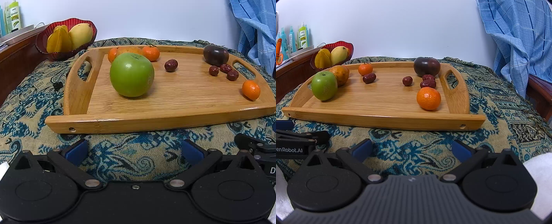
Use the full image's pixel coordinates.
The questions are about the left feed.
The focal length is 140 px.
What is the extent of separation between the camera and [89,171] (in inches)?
5.25

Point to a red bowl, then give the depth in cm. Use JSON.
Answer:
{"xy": [43, 42], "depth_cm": 37.6}

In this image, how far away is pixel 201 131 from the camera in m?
0.171

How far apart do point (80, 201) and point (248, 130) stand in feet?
0.719

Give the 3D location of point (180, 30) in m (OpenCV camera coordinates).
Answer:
(0.213, -0.399, 0.610)

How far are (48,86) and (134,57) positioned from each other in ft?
0.642

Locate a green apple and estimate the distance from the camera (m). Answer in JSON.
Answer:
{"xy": [131, 74], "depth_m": 0.171}

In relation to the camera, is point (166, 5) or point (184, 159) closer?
point (184, 159)

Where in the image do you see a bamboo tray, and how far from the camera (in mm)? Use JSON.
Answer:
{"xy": [175, 100], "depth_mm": 201}

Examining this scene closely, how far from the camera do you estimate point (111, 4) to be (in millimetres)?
509

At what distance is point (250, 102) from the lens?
0.197 m

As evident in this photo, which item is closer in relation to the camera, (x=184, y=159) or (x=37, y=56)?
(x=184, y=159)

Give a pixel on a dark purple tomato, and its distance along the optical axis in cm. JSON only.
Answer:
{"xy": [215, 54], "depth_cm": 27.7}

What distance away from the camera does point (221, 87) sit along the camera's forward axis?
0.228m

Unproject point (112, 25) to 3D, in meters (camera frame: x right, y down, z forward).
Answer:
(-0.117, -0.401, 0.580)

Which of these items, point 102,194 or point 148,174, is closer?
point 102,194

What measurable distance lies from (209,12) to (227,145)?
716 mm

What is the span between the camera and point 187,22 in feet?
1.907

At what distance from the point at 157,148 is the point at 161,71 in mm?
166

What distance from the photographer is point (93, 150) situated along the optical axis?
0.497 feet

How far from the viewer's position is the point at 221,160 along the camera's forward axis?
8.1 centimetres
